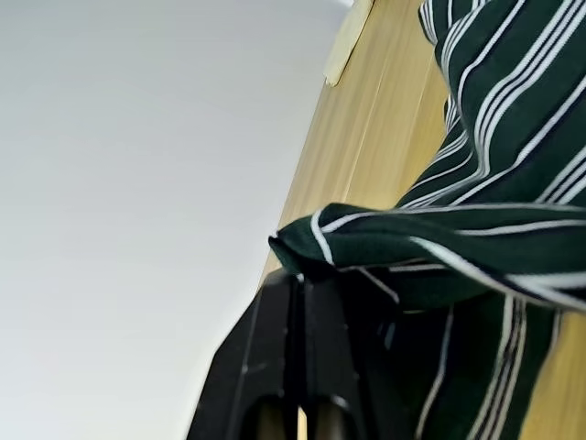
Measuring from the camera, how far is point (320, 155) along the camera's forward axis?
0.577 metres

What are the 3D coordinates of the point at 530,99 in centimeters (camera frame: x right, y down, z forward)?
(9.8, -5.8, 11.5)

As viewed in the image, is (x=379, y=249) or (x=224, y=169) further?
(x=224, y=169)

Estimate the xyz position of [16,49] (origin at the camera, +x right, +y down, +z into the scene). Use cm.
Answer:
(-55.8, -37.3, 53.0)

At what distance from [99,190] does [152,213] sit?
4.24 inches

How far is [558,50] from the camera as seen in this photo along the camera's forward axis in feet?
0.358

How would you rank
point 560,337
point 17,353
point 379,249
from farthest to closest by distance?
1. point 17,353
2. point 560,337
3. point 379,249

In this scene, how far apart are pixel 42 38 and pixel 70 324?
0.584m

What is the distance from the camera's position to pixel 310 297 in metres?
0.068

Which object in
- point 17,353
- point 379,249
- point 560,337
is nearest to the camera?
point 379,249

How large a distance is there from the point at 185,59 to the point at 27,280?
1.854ft

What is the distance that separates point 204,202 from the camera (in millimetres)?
639

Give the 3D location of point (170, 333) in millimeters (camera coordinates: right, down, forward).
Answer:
(-278, 210, 613)

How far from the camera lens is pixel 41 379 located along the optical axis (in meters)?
0.525

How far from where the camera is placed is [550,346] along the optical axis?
100mm

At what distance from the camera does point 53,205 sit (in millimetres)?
545

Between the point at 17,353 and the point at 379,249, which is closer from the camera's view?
the point at 379,249

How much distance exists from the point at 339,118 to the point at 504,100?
1.450 ft

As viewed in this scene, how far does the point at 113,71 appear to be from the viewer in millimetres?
595

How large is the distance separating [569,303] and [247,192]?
0.639m

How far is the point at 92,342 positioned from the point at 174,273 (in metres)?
0.200

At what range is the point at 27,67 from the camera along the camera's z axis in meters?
0.539

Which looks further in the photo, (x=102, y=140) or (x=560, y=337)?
(x=102, y=140)
